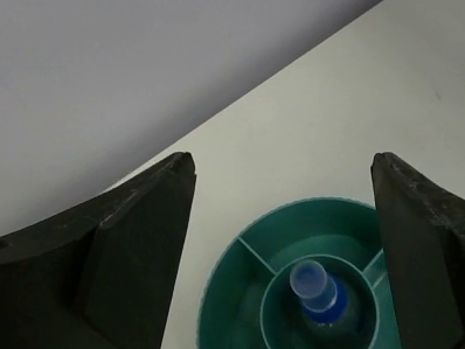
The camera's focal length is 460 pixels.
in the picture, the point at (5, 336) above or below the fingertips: below
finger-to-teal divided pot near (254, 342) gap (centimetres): 20.1
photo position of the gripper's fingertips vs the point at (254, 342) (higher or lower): higher
